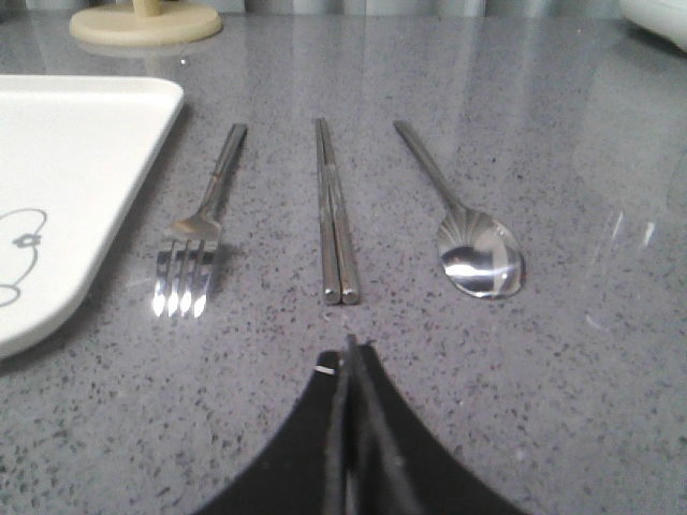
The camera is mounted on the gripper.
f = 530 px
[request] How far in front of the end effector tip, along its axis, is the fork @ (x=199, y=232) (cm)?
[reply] 11.2
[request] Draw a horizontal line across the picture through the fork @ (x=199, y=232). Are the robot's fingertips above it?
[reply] no
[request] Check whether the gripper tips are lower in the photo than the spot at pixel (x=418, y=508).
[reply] no
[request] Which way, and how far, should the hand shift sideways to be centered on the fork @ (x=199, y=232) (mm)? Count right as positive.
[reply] -63
